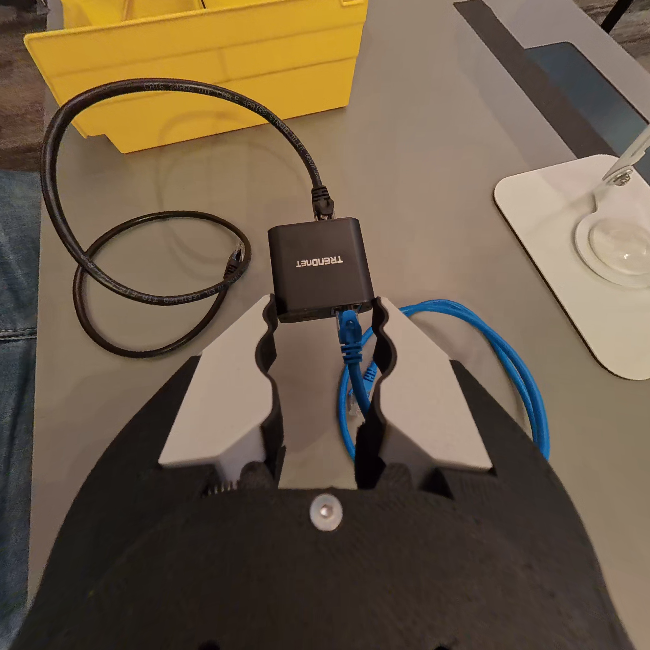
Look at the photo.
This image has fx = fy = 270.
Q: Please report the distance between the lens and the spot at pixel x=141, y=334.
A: It's 235mm away.
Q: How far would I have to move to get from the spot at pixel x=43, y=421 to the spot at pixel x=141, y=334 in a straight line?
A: Close to 92mm.
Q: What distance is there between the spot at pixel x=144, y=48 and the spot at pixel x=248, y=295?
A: The distance is about 215mm.
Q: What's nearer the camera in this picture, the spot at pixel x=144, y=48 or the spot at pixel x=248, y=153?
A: The spot at pixel x=144, y=48 sits closer.
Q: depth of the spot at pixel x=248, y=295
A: 249mm.
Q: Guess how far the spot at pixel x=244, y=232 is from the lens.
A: It's 271mm away.
